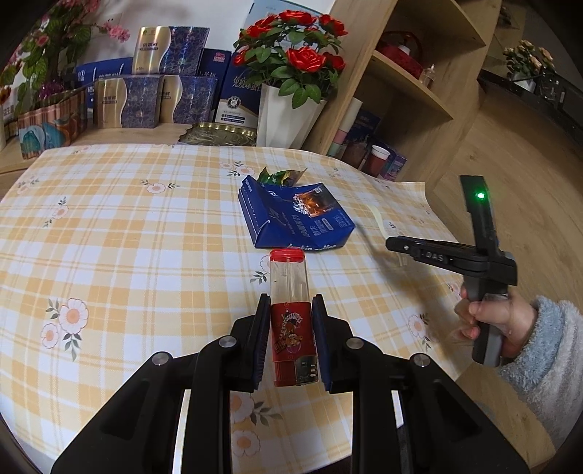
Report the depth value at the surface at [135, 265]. 0.200 m
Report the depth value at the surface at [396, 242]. 0.268 m
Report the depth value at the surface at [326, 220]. 0.335 m
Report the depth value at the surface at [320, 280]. 0.279 m
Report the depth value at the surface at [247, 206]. 0.302 m
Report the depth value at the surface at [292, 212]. 0.338 m
